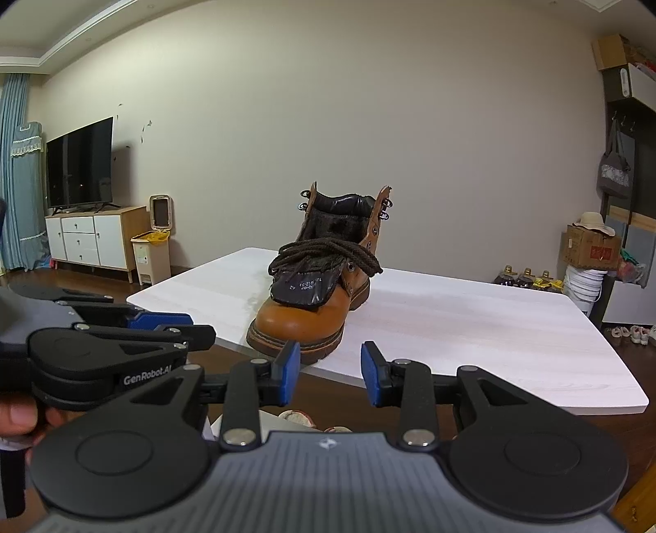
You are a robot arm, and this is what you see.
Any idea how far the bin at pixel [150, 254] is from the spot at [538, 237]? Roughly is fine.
2.7 metres.

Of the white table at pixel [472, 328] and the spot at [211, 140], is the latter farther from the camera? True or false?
True.

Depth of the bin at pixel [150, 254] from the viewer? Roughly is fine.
1.9 metres.

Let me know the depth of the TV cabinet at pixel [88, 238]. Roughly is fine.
2.0 metres.

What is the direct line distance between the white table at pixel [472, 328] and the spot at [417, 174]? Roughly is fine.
1.6 metres.

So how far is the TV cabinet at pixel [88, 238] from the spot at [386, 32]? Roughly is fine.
2.7 metres.

